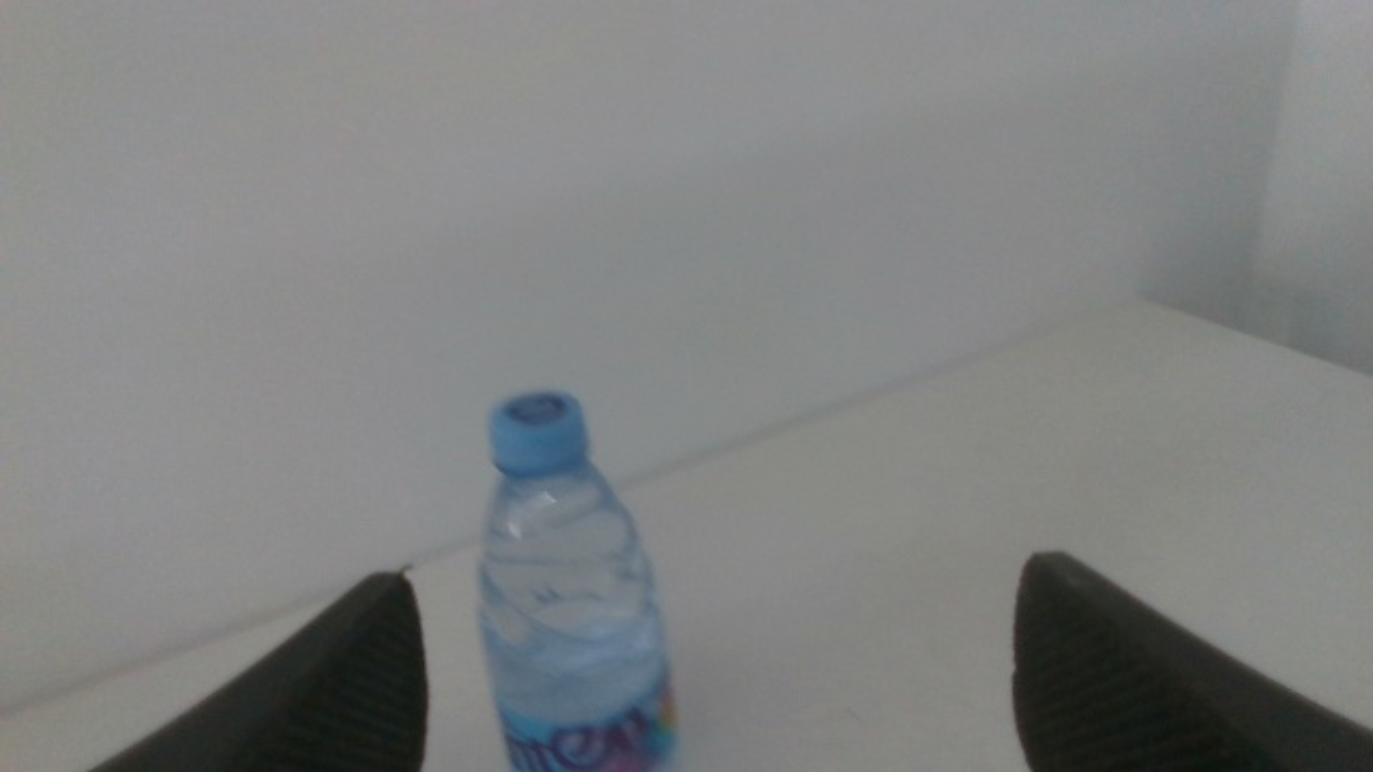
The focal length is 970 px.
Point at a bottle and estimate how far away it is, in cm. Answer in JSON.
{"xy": [573, 642], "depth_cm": 33.1}
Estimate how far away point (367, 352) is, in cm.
48.3
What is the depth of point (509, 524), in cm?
31.9
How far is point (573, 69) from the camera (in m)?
0.48
